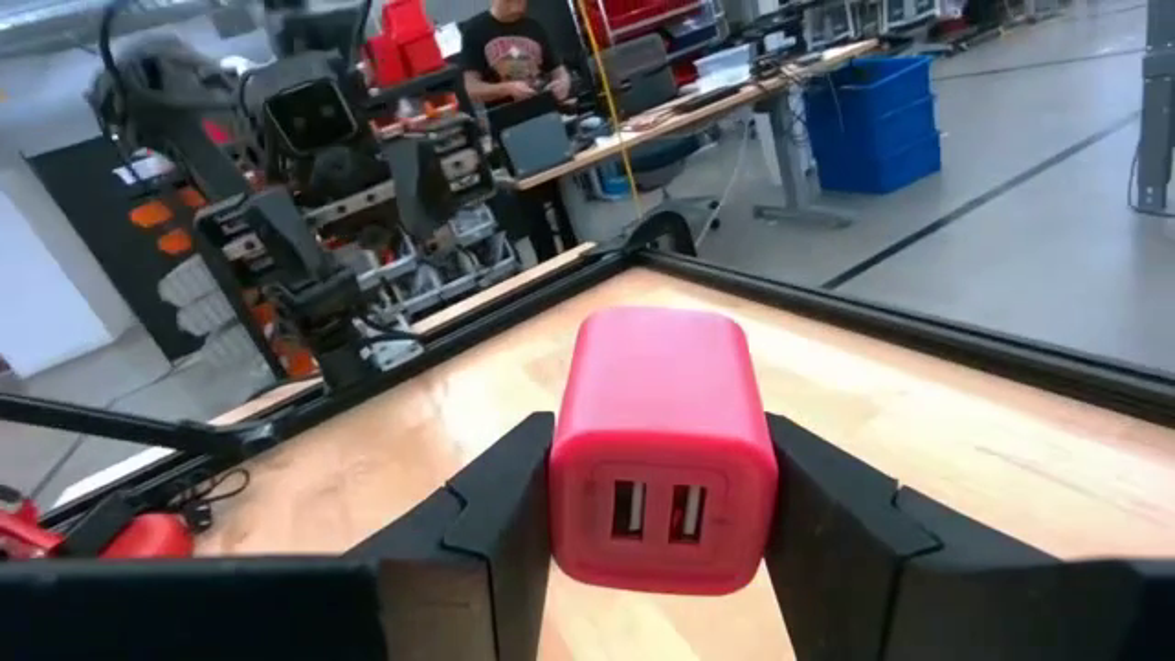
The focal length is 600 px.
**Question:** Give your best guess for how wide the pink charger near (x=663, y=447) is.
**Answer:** Approx. 30 mm

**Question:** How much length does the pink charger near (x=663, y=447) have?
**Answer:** Approx. 48 mm

